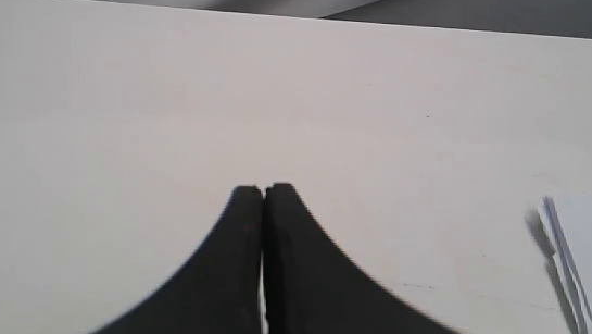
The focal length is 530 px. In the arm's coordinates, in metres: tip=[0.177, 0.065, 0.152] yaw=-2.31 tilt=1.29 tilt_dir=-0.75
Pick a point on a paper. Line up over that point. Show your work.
Paper: pixel (576, 268)
Going straight down, the gripper lands: below the image
Gap right in the image ~ 0.201 m
Gap up in the image ~ 0.129 m
Image right, in the arm's axes = (cos(yaw), sin(yaw)) = (cos(-2.31), sin(-2.31)) = (-0.674, -0.739)
Image up, in the arm's axes = (-sin(yaw), cos(yaw)) = (0.739, -0.674)
Move = gap right * image right + gap up * image up = 0.201 * (-0.674, -0.739) + 0.129 * (0.739, -0.674) = (-0.040, -0.235) m
New position = tip + move = (0.177, 0.065) + (-0.040, -0.235) = (0.137, -0.170) m
Distance to move = sqrt((-0.040)**2 + (-0.235)**2) = 0.238 m
Lined up before moving (within 0.02 m)? 0.238 >= 0.02, so no
